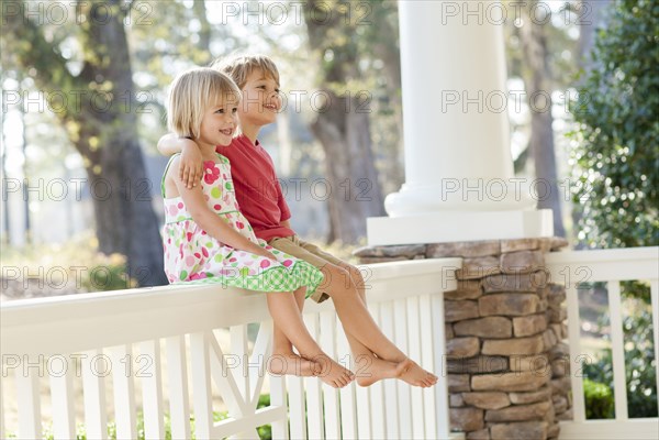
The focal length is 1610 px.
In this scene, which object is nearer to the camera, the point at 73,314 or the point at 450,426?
the point at 73,314

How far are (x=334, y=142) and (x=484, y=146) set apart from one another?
46.4 ft

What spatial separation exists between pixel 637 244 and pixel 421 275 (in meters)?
3.34

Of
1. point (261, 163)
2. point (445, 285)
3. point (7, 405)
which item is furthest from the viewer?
point (7, 405)

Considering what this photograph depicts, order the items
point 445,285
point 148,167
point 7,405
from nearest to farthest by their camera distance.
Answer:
point 445,285 < point 7,405 < point 148,167

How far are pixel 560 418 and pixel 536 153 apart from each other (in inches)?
716

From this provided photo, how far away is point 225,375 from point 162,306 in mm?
510

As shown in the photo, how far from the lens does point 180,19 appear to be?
20.8 m

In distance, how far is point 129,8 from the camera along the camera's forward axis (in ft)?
55.8

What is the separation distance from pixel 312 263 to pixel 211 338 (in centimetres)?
60

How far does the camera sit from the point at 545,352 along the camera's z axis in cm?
667

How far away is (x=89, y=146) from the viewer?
1732cm

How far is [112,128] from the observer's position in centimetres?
1666

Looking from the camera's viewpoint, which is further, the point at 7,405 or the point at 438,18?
the point at 7,405

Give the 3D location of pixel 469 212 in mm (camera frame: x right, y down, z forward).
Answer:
(571, -29, 6583)

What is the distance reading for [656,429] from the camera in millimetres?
6720

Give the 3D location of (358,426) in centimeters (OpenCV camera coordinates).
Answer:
(10, 70, 552)

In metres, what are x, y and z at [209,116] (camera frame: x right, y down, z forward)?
(-0.33, -0.28, 4.39)

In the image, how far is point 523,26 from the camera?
1052 inches

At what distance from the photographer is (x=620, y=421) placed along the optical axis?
6727 mm

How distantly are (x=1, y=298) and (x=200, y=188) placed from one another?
10597 mm

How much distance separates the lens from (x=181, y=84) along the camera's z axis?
14.3 ft
